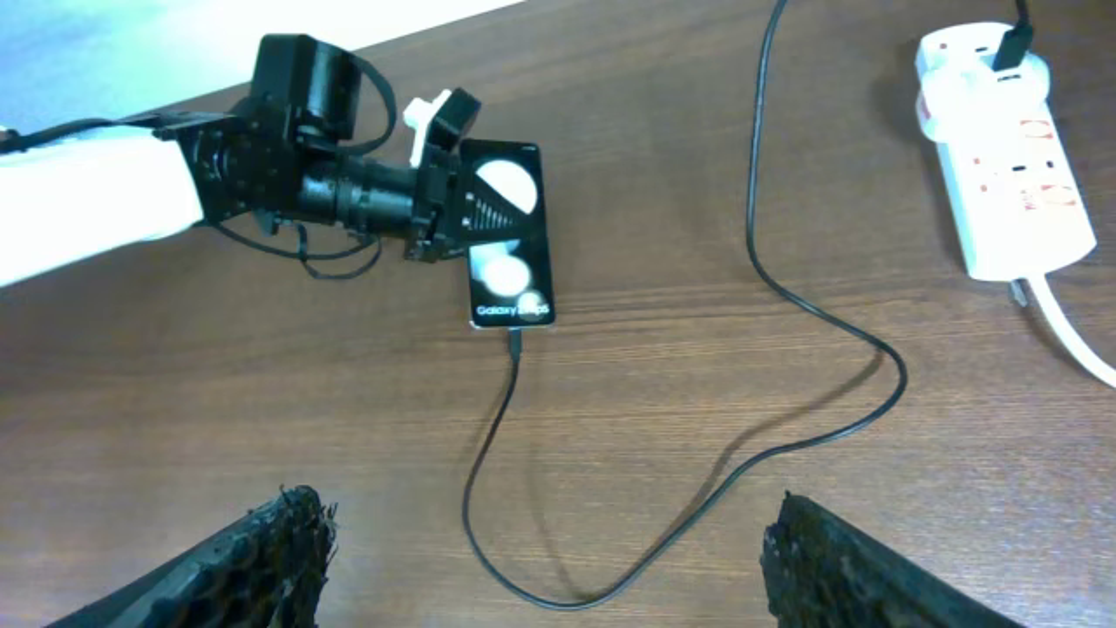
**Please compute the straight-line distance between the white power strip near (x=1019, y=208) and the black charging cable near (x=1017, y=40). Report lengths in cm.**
10.8 centimeters.

